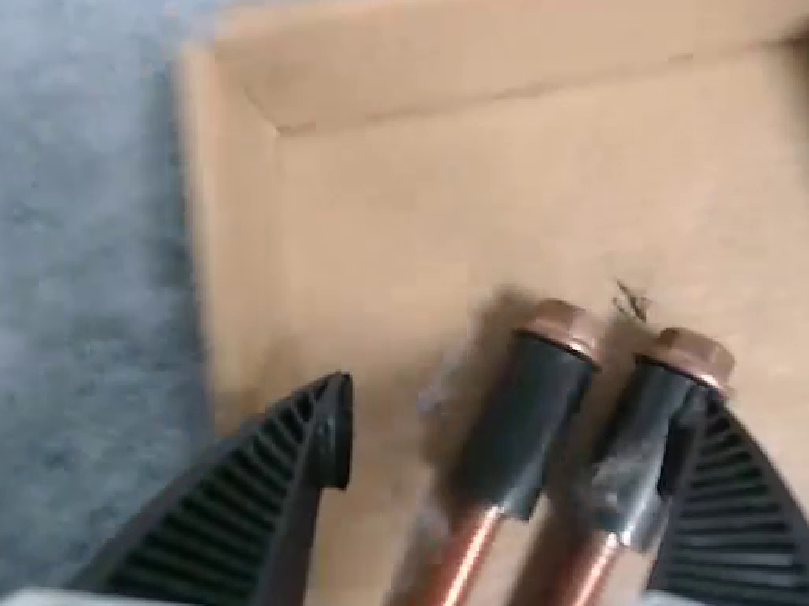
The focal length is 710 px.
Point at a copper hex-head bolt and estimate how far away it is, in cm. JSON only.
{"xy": [690, 352], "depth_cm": 14.3}
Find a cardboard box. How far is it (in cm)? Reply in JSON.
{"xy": [654, 113], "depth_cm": 17.6}
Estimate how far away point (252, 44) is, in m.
0.14
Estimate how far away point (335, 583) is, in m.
0.15
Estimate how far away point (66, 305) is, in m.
0.17
